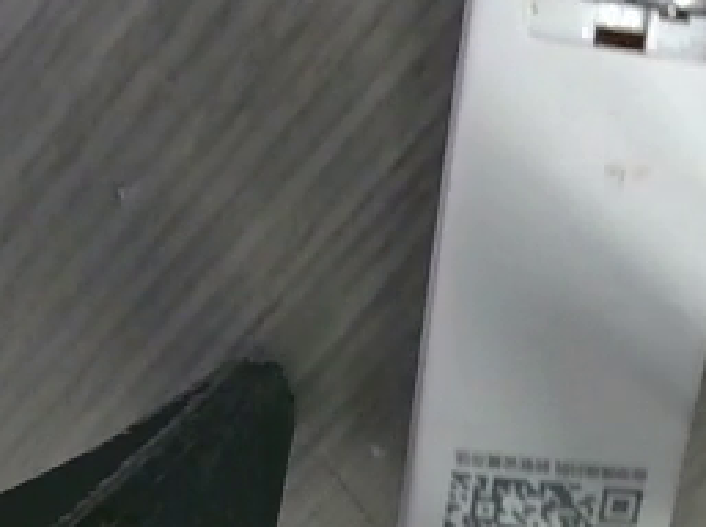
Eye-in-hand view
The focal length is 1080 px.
- Can you tell how far the spot at (x=6, y=163) is from the camera?
- The range from the camera to the spot at (x=6, y=163) is 150 mm.
- Can you tell how far the spot at (x=440, y=465) is from the camera?
- The range from the camera to the spot at (x=440, y=465) is 142 mm.
- Can you tell how far the spot at (x=201, y=155) is from the camera?
- The range from the camera to the spot at (x=201, y=155) is 148 mm.
- Can you tell how far the spot at (x=361, y=495) is from the camera?
- The range from the camera to the spot at (x=361, y=495) is 162 mm.
- Can you tell how far the spot at (x=405, y=171) is from the camera?
- The range from the camera to the spot at (x=405, y=171) is 146 mm.
- Can you tell how far the spot at (x=377, y=196) is from the camera?
- The range from the camera to the spot at (x=377, y=196) is 148 mm.
